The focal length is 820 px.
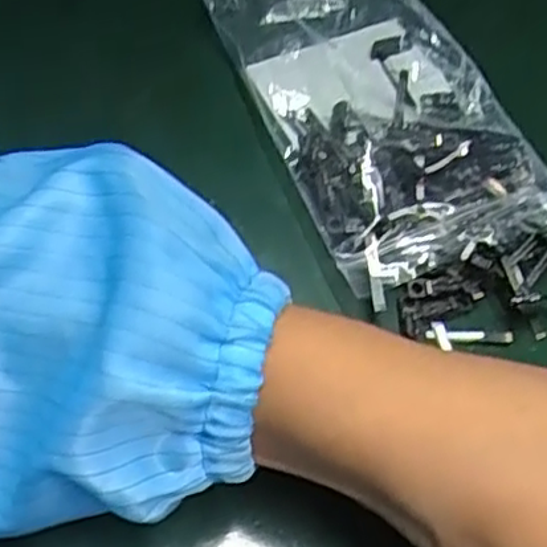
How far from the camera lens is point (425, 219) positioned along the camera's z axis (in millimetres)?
283

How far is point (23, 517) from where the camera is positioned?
0.202 metres

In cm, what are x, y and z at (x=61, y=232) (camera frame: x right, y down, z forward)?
(-5.3, -1.0, 20.1)

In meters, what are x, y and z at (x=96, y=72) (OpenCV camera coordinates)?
(-0.107, -0.122, 0.496)

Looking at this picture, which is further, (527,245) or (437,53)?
(437,53)

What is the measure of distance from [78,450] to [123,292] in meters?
0.038

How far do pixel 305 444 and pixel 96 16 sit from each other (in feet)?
1.036

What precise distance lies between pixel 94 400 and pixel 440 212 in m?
0.151

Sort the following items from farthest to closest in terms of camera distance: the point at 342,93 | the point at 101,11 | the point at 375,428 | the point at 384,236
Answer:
1. the point at 101,11
2. the point at 342,93
3. the point at 384,236
4. the point at 375,428

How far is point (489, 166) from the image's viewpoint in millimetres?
302

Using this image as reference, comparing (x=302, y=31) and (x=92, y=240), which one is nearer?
(x=92, y=240)

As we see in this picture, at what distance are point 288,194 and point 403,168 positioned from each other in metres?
0.042

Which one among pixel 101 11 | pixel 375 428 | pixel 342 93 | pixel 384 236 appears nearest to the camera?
pixel 375 428

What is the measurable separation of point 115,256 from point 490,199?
150 millimetres

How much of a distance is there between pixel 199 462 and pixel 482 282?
12.8cm

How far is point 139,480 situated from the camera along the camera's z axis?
7.53 inches

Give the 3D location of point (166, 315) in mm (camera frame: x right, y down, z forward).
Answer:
(-24, 9, 180)

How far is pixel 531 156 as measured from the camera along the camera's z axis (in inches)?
12.08

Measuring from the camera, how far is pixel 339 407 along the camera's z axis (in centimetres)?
18.6

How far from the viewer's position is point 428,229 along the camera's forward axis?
281 millimetres

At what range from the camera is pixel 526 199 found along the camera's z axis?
29.3 centimetres

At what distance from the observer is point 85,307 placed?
196mm

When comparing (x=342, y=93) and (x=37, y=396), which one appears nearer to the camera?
(x=37, y=396)
